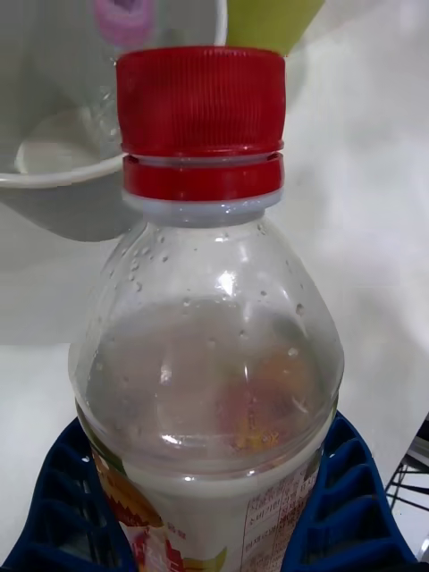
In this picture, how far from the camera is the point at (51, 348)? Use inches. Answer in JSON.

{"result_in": 14.4}

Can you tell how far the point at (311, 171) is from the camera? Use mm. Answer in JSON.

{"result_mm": 448}

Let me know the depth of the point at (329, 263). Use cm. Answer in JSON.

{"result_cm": 43.9}

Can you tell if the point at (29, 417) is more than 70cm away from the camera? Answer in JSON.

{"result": false}

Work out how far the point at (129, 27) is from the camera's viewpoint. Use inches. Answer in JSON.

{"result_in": 7.7}

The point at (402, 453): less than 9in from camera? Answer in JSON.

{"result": false}

